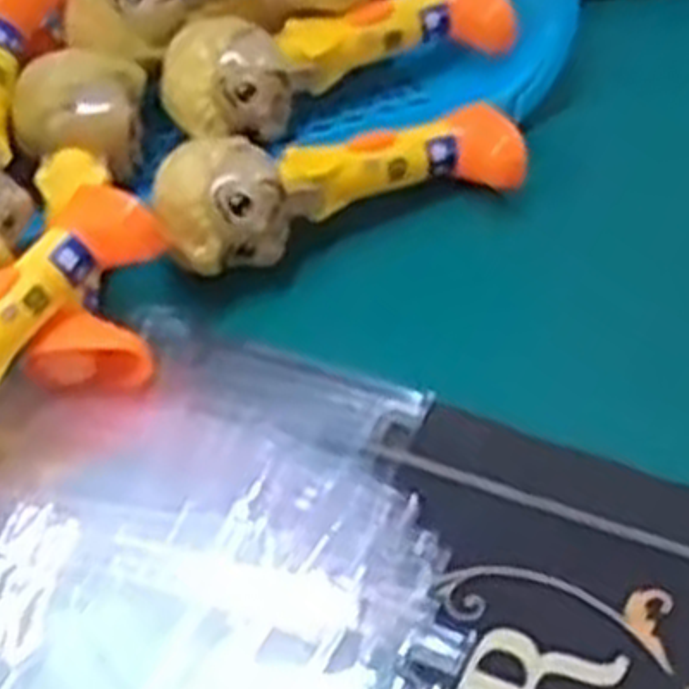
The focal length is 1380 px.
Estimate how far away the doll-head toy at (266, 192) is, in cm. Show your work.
Opposite edges: (155, 212), (527, 148)
Actual size ≈ 12.5 cm
Size in pixels = √((527 − 155)² + (212 − 148)²) = 377 px
Distance = focal length × actual size / size in pixels = 1380 × 12.5 / 377 = 45.8 cm
